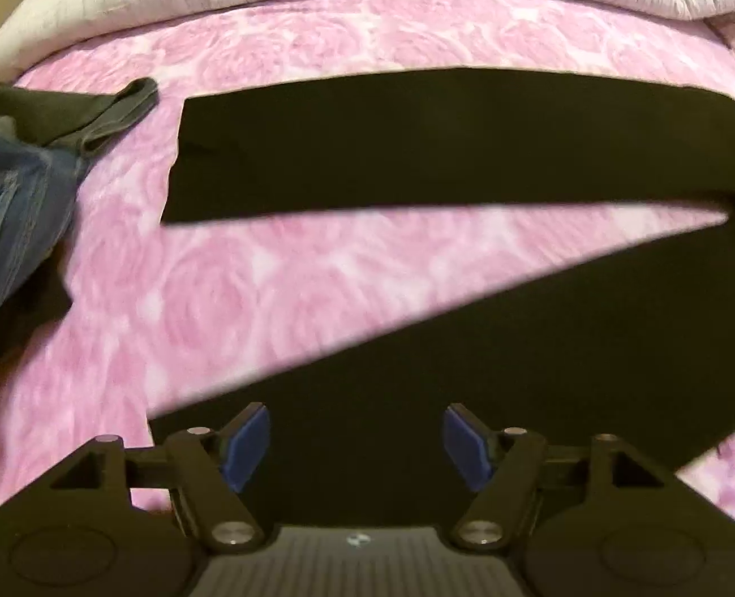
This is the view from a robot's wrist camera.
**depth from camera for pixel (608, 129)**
42.4cm

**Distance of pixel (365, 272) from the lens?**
35.6cm

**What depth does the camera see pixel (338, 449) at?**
29.5cm

